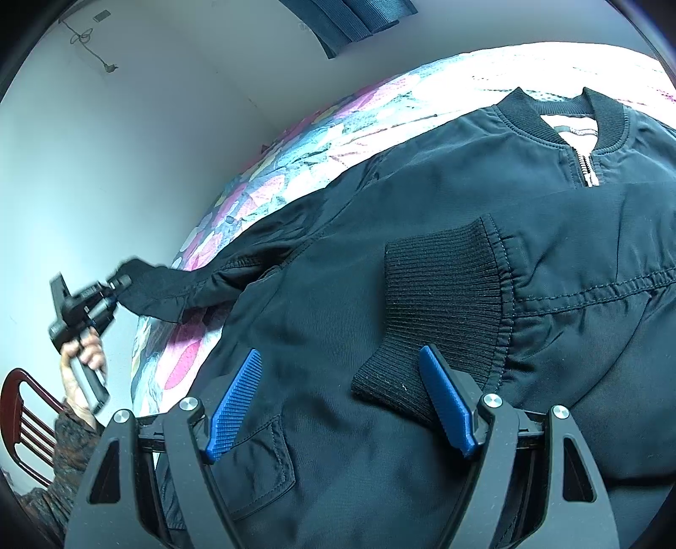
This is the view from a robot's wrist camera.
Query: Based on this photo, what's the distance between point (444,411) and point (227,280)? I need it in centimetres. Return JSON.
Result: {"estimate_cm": 28.3}
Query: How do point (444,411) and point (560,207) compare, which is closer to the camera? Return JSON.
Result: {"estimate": "point (444,411)"}
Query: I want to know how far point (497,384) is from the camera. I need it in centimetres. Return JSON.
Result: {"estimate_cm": 9.2}
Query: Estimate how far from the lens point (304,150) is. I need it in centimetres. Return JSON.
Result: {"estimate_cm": 53.3}
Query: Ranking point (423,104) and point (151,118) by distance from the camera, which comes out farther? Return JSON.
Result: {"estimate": "point (151,118)"}
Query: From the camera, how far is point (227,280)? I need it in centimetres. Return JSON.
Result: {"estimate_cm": 29.9}
